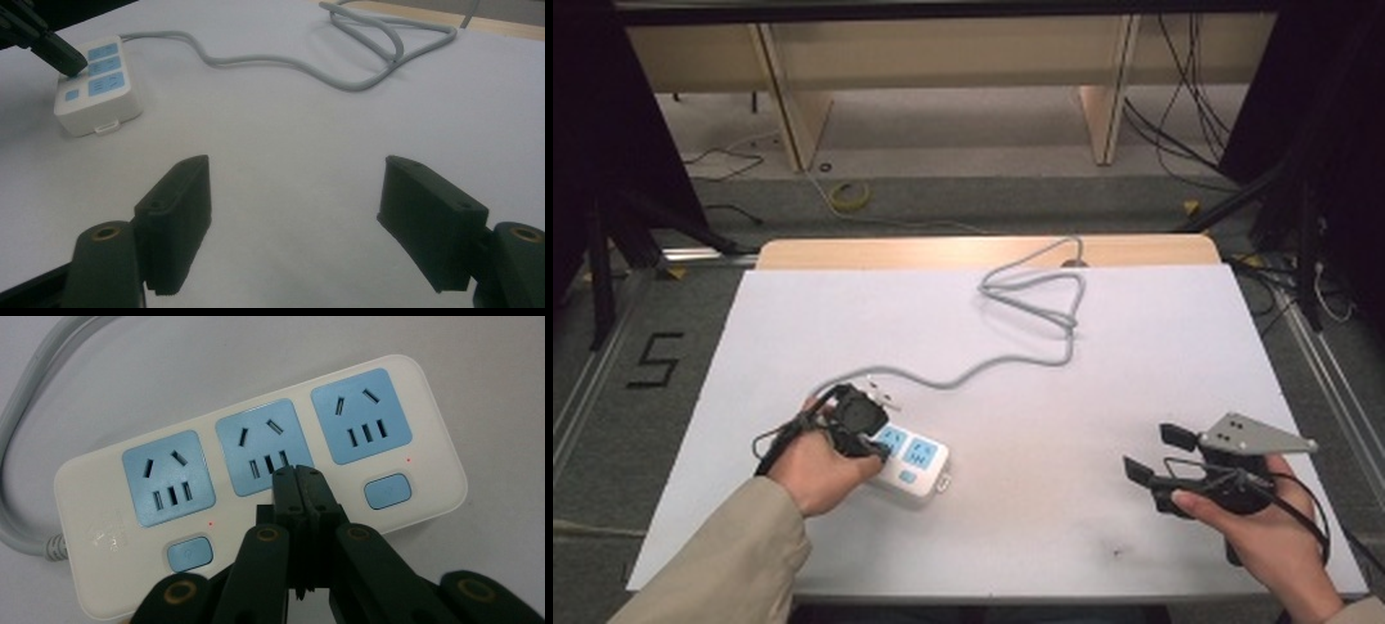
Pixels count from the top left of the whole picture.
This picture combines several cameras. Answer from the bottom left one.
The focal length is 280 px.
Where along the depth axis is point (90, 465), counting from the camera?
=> 118 mm
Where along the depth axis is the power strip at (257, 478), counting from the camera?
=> 114 mm
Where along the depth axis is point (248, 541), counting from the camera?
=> 66 mm
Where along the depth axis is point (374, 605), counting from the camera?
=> 49 mm
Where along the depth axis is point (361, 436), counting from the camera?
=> 114 mm
